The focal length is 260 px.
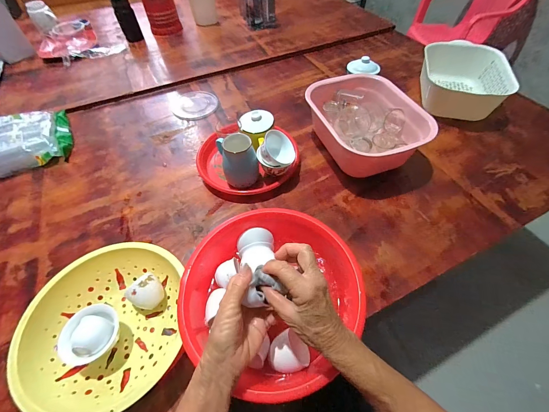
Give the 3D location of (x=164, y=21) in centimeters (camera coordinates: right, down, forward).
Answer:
(-45.3, -76.1, 105.1)

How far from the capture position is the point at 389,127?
0.650m

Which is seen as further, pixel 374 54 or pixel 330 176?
pixel 374 54

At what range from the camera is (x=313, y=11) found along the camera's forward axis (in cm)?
117.8

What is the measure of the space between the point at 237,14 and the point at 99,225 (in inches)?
46.01

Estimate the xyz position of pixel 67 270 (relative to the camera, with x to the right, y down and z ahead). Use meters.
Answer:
(-0.361, 0.113, 0.447)

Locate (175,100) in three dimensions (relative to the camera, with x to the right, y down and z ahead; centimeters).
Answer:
(-32.1, -34.2, 82.9)

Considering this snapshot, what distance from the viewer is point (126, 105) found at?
82.4 centimetres

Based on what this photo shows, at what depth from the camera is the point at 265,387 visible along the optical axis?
12.65 inches

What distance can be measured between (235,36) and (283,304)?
3.717 ft

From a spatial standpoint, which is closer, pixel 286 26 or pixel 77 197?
pixel 77 197

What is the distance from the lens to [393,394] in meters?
0.266

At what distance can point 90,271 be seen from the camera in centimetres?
46.6

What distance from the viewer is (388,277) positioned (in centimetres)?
48.3

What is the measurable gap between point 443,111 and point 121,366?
0.938 m

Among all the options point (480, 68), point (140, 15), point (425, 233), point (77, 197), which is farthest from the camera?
point (140, 15)

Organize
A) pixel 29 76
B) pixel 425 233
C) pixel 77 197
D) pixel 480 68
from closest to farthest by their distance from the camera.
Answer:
pixel 425 233 → pixel 77 197 → pixel 480 68 → pixel 29 76

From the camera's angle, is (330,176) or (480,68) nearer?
(330,176)

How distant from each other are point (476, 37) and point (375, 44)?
0.671 m

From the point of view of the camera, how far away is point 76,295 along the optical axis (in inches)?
17.74

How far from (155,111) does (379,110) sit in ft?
2.158

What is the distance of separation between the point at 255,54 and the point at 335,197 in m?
0.706

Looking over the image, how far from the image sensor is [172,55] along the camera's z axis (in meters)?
1.014
